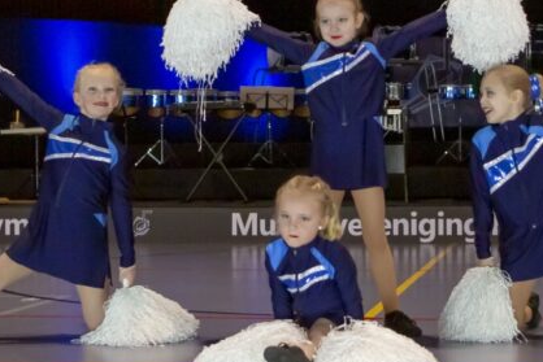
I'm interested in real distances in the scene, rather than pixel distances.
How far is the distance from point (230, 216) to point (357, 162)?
4956 mm

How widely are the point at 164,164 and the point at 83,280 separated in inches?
298

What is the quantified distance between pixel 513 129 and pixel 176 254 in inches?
164

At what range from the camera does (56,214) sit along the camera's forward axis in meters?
4.24

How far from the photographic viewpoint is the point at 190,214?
9.29 meters

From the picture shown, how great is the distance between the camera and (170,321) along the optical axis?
4151 mm

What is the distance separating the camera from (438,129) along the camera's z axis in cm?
1286

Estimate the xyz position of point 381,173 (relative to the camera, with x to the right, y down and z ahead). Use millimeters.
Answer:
(379, -27, 4382)

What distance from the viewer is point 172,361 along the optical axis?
3770 mm

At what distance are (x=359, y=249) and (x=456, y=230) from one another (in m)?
0.82

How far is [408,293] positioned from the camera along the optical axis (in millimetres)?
5713

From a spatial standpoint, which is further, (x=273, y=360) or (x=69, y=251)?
(x=69, y=251)

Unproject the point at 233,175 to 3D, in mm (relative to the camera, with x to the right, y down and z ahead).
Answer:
(-329, -47, 10974)

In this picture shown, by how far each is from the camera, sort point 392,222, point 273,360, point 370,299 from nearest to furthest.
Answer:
point 273,360 → point 370,299 → point 392,222

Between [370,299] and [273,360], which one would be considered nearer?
[273,360]

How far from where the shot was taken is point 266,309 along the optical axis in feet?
16.6

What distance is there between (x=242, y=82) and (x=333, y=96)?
11.2 metres

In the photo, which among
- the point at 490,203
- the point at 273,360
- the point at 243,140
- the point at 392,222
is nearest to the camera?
the point at 273,360

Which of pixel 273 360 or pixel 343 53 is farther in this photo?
pixel 343 53

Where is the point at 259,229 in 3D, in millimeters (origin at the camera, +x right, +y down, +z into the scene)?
(-88, 344, 9219)

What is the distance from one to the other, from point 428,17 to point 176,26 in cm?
89

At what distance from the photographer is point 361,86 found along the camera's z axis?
170 inches

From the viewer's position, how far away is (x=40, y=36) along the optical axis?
14.2m
